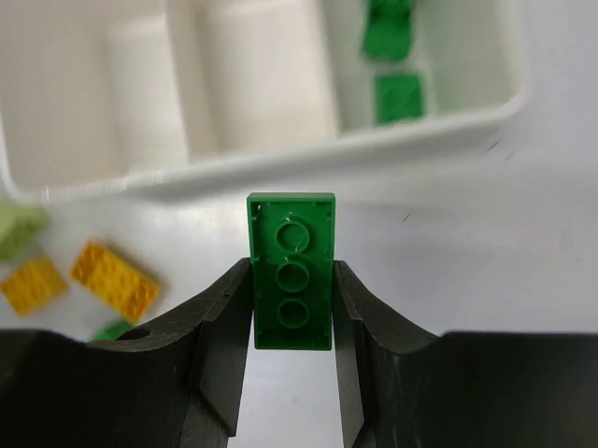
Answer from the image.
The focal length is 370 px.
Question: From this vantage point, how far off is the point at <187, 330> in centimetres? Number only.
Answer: 7.6

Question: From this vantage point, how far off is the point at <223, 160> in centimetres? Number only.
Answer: 17.9

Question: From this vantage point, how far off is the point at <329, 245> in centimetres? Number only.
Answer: 13.1

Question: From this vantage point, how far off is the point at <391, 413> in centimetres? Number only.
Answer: 5.7

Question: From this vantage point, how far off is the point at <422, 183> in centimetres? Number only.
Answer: 26.6

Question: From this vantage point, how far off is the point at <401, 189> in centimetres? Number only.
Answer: 26.7

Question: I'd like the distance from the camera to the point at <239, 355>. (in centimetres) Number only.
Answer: 11.4

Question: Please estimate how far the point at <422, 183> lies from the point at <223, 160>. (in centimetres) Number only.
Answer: 15.2

